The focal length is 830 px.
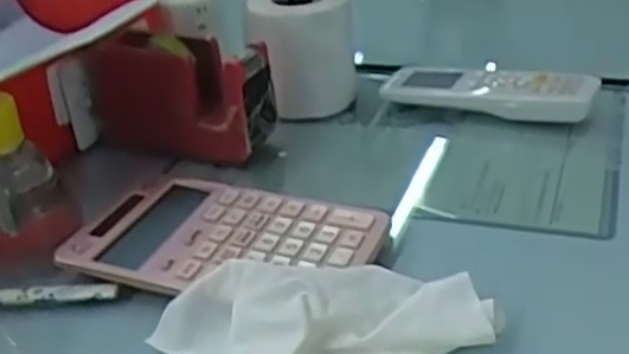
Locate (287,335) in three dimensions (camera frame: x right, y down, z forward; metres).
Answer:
(-0.013, 0.076, 0.394)

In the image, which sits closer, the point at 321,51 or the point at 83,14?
the point at 321,51

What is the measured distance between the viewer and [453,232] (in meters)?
0.513

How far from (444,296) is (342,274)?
0.053 m

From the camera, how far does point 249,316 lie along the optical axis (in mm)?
411

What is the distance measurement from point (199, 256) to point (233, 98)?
0.458ft

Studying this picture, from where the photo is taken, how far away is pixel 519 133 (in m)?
0.607

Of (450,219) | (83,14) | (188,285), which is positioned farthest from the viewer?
(83,14)

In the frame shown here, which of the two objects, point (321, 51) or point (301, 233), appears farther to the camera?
point (321, 51)

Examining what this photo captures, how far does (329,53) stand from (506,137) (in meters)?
0.145

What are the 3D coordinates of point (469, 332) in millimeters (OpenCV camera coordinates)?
(75, 75, 400)

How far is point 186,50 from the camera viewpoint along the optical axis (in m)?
0.592

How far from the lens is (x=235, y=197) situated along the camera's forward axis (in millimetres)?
525

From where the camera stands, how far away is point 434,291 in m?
0.420

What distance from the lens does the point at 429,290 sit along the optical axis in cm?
42.1

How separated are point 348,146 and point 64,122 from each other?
215mm

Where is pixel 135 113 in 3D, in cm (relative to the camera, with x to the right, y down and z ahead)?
(-13.2, -4.7, 60.4)

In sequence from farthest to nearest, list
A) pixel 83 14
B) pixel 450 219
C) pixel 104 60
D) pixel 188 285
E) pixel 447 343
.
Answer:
pixel 83 14, pixel 104 60, pixel 450 219, pixel 188 285, pixel 447 343

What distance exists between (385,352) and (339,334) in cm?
2.4

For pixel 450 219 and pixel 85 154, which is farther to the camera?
pixel 85 154

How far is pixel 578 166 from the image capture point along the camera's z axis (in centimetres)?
59.8

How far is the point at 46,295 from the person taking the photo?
1.514ft

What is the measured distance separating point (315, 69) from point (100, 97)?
0.542ft
